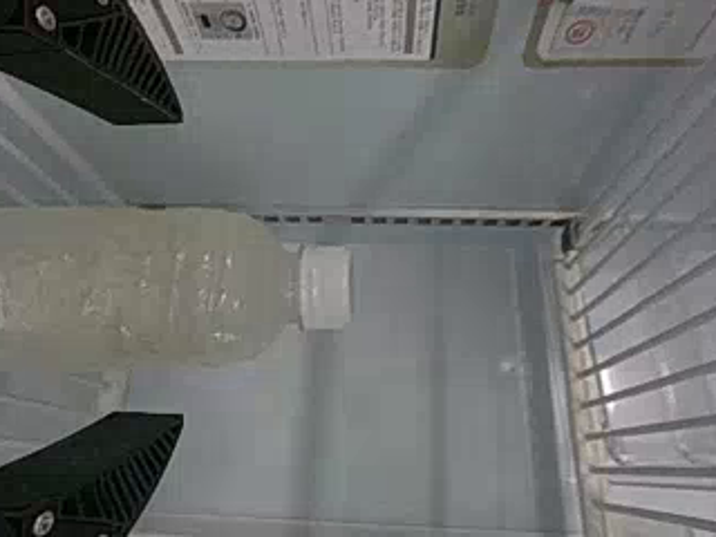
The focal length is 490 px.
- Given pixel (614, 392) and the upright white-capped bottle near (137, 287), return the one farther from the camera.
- I think pixel (614, 392).
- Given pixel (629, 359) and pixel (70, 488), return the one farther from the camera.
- I think pixel (629, 359).
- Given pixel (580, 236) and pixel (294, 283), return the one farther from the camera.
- I think pixel (580, 236).
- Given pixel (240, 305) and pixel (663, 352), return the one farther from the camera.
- I think pixel (663, 352).
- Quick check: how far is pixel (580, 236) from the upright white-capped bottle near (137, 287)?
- It comes to 0.243 m.
